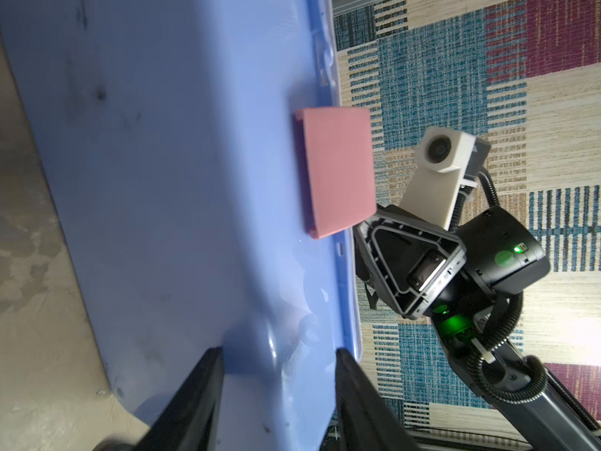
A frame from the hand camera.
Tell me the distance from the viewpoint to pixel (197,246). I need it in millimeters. Looks like 86 millimeters.
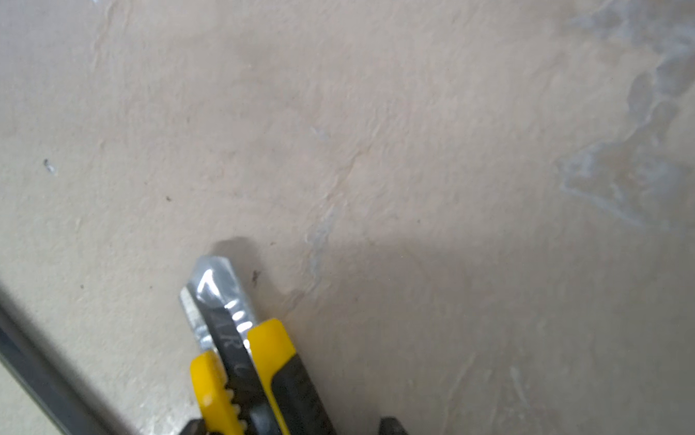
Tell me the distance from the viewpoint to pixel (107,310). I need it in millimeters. Looks like 98 millimeters.
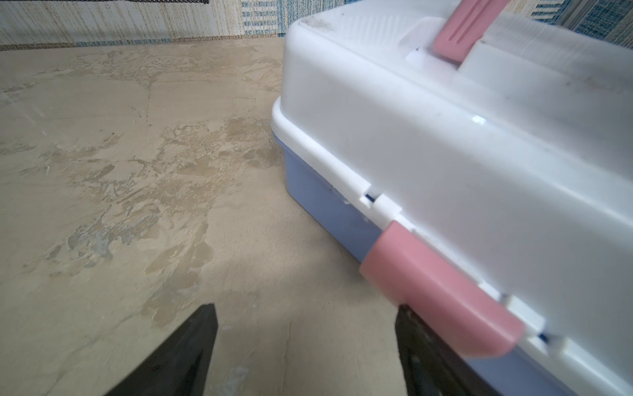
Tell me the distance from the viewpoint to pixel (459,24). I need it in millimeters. Looks like 114 millimeters.
